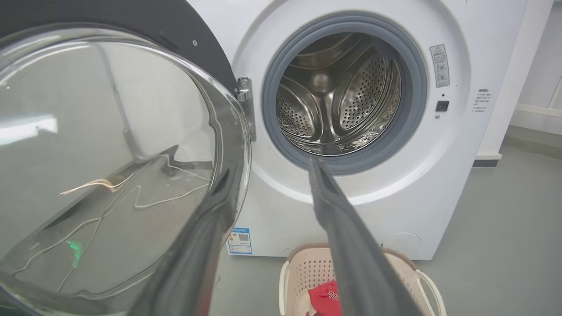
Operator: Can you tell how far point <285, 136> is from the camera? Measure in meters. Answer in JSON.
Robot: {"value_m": 0.513}
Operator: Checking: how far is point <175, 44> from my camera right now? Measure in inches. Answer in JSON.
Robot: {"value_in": 11.0}
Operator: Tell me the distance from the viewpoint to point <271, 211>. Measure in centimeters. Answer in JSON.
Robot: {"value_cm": 58.1}
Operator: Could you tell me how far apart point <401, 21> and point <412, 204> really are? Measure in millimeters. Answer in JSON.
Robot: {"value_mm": 418}
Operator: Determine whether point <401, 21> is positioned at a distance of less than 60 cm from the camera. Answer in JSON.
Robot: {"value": true}
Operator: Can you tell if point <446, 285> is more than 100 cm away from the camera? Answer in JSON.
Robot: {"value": false}
